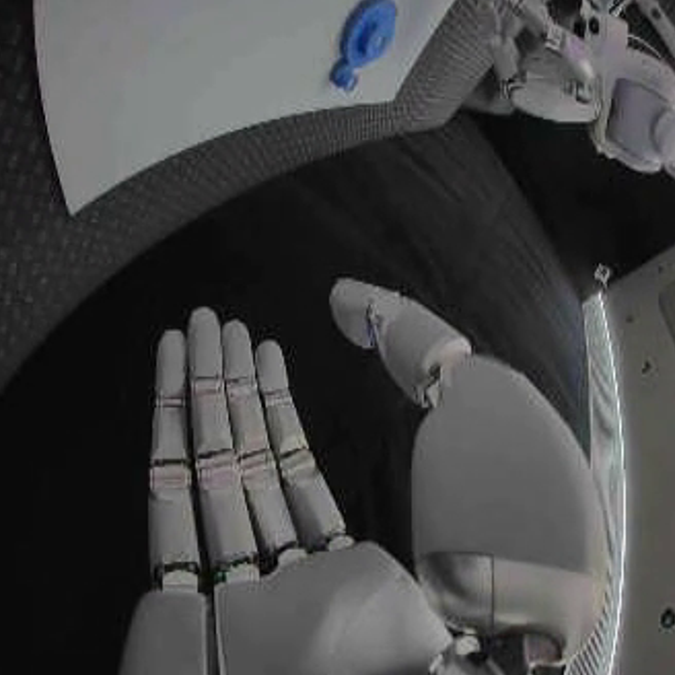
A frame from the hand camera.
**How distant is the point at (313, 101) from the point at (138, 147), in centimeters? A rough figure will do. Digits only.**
17

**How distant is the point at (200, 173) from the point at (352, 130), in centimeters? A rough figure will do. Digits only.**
24

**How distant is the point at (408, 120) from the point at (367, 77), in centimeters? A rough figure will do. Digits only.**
26

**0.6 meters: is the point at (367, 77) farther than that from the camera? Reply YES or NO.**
NO

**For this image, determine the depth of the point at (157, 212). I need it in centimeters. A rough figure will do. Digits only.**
19

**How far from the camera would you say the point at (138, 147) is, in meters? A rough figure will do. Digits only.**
0.13

